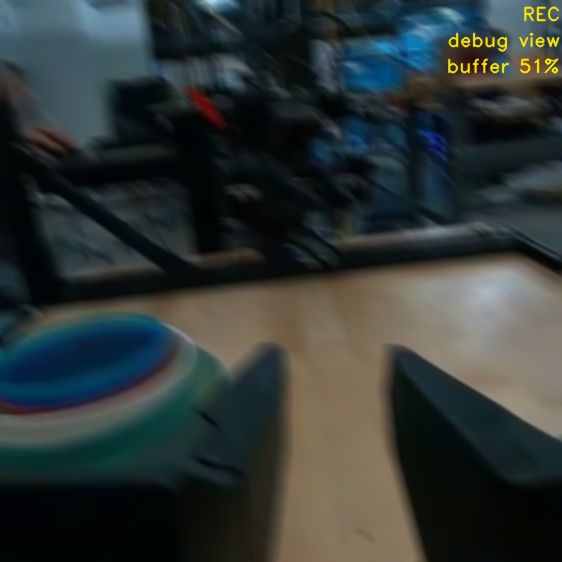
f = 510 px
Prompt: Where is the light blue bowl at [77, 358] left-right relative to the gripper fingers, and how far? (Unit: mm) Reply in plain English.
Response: The left/right gap between the gripper fingers and the light blue bowl at [77, 358] measures 160 millimeters to the left.

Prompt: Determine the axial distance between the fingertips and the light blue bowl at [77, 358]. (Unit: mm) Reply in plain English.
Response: Along the tool axis, the light blue bowl at [77, 358] sits beyond the tool tip by 236 millimeters.

